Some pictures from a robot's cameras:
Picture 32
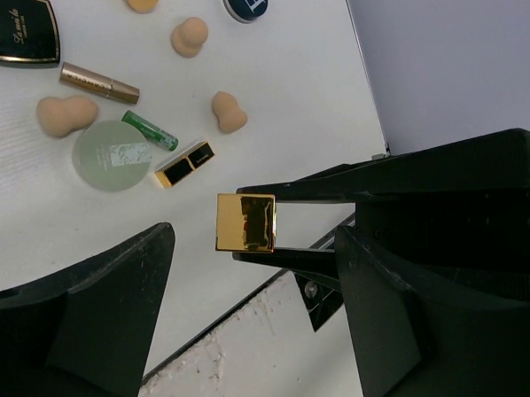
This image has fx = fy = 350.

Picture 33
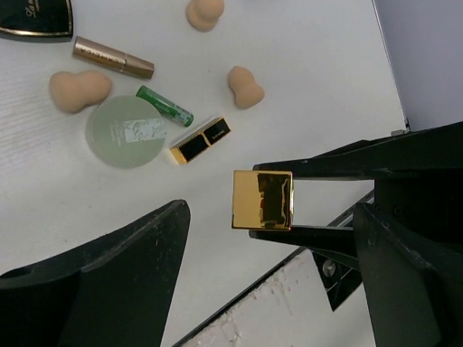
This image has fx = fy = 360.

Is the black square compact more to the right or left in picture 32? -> left
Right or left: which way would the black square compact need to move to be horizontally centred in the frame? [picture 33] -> right
